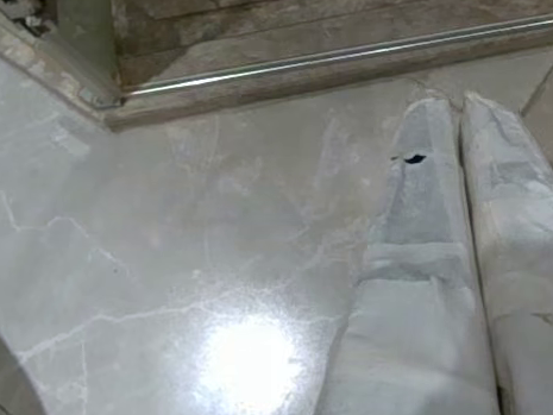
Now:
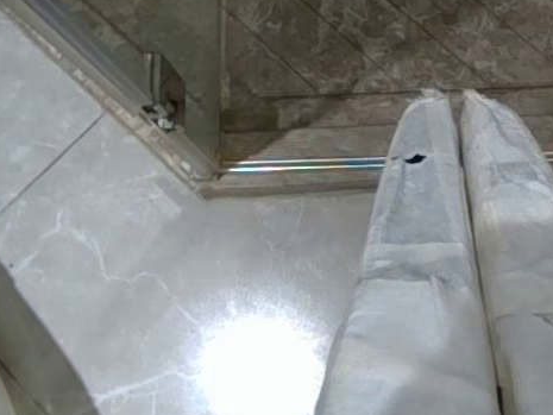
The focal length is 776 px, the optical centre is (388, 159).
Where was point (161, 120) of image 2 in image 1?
[27, 17]
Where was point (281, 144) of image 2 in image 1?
[184, 60]
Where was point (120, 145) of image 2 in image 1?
[17, 91]
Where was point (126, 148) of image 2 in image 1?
[23, 92]
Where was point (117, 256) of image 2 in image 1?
[26, 205]
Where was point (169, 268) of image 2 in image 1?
[83, 209]
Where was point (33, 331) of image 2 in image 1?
out of view
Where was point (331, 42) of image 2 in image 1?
out of view
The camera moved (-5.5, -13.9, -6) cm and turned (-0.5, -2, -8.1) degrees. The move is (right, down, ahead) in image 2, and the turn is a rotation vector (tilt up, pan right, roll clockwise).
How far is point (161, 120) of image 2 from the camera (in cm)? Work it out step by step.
Match in image 1: (27, 17)
Lens distortion: small
With the camera's turn undone = (27, 17) rotated by (0.5, 2, 8.1) degrees = (82, -35)
Disparity in y = -35 − 120 = -155 px
Pixels from centre = -35 − 159 = -194 px
Depth = (focal length × move down − pixels from centre × move ahead) / disparity = (776 × (-13.9) − (-194) × (-6)) / (-155) = (-10786.4 − 1164) / (-155) = -11950.4 / (-155) = 77.1 cm
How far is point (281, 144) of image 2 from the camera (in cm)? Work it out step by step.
Match in image 1: (184, 60)
Lens distortion: small
With the camera's turn undone = (184, 60) rotated by (0.5, 2, 8.1) degrees = (229, 28)
Disparity in y = 28 − 144 = -116 px
Pixels from centre = 28 − 159 = -131 px
Depth = (focal length × move down − pixels from centre × move ahead) / disparity = (776 × (-13.9) − (-131) × (-6)) / (-116) = (-10786.4 − 786) / (-116) = -11572.4 / (-116) = 99.8 cm
